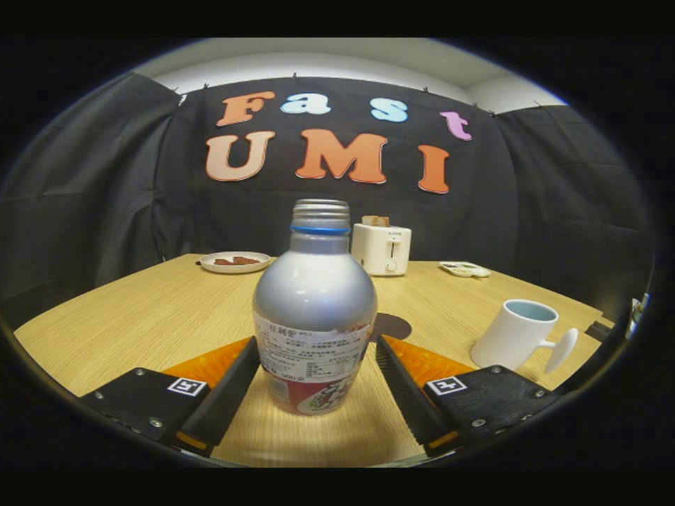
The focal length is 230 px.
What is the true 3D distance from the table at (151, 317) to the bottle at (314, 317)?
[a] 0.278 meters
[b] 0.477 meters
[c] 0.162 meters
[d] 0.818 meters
[a]
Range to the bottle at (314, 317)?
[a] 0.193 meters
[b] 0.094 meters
[b]
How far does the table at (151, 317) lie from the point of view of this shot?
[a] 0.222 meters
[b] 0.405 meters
[a]
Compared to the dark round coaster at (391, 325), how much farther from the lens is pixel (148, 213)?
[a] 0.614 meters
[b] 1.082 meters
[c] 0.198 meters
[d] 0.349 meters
[d]
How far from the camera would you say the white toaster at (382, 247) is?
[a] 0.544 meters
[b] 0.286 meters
[a]
